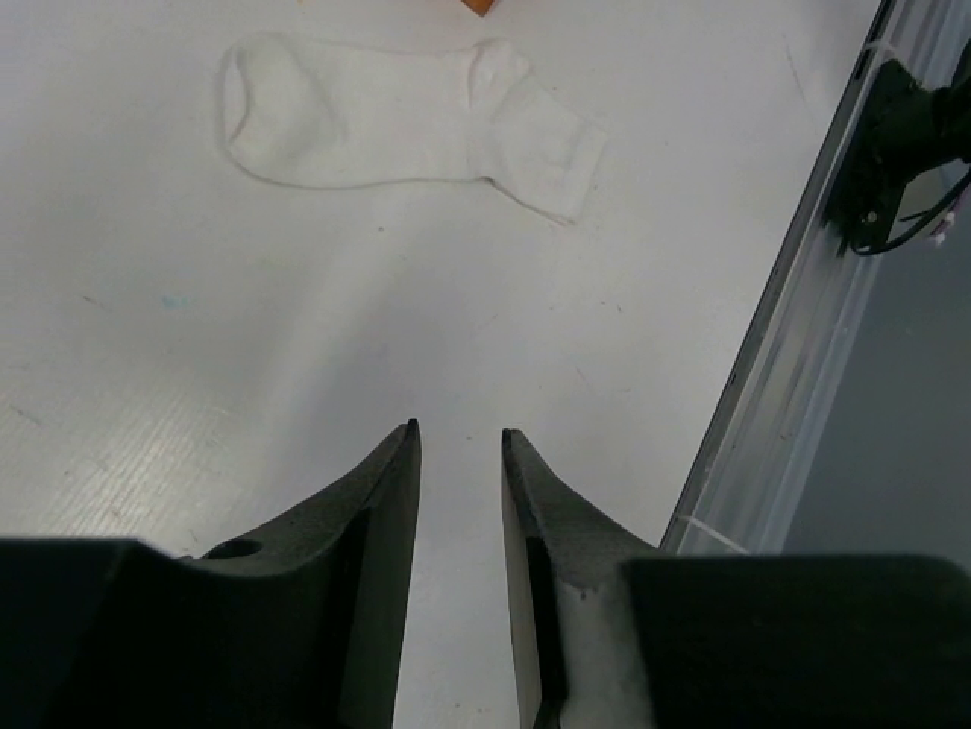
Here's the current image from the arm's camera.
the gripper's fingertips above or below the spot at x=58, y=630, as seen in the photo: above
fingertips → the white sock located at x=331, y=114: 28.7 cm
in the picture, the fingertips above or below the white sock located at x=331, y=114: below
